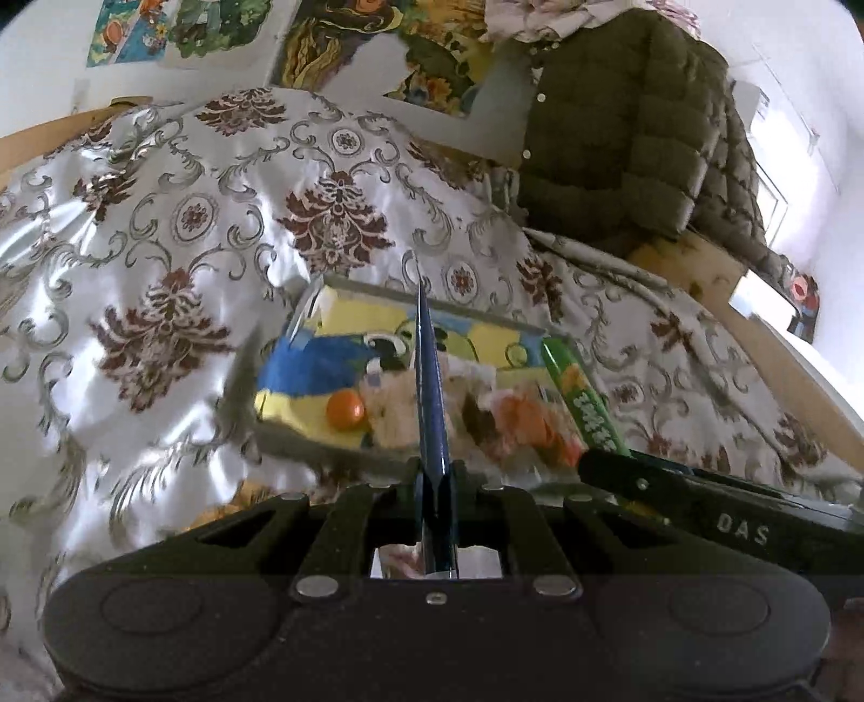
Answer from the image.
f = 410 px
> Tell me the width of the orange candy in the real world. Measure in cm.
Around 3.5 cm across.
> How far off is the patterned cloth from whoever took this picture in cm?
Close to 38.8 cm.
